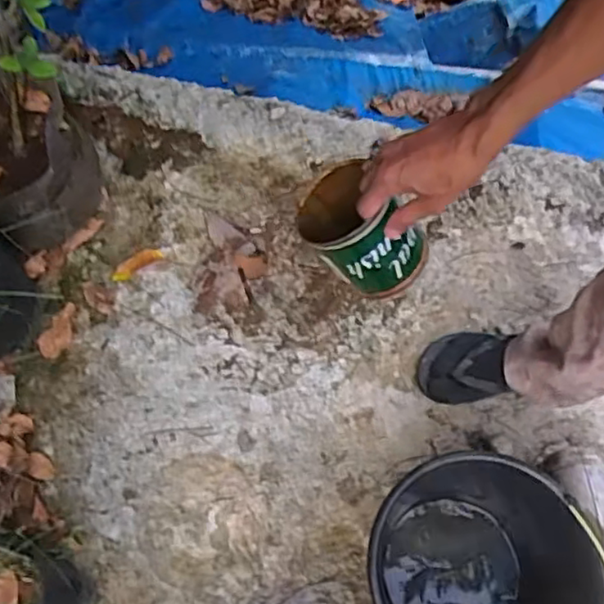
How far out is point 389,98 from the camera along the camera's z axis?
5.933 ft

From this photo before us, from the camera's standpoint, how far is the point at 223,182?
116.0cm

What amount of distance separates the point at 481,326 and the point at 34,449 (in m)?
0.734

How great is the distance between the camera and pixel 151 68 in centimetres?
175.3

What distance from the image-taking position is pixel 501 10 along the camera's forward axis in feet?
7.040

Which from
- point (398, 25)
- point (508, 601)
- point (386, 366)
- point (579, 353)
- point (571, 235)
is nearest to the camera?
point (579, 353)

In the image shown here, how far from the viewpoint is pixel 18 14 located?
0.869m

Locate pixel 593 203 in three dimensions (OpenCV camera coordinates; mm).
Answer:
(506, -171, 1162)

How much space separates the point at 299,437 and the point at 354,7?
147.9 cm

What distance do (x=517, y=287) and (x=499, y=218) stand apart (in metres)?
0.130

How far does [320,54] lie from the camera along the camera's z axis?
1.808 metres

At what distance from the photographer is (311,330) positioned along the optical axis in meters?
1.050

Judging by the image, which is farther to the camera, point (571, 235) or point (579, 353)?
point (571, 235)

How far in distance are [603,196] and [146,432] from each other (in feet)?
2.867

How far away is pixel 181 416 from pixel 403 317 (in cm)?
39.4

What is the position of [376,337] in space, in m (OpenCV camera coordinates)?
(0.121, 0.058, 1.063)

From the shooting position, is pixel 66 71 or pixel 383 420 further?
pixel 66 71

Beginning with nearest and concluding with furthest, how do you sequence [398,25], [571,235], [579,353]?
[579,353]
[571,235]
[398,25]

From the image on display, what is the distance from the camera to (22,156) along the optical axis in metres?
0.991

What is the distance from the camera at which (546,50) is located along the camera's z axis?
0.452m

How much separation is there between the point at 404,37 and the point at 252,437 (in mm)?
1443

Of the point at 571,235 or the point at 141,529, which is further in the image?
the point at 571,235

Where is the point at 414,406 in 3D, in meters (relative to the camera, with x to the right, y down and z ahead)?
(0.177, 0.165, 1.028)
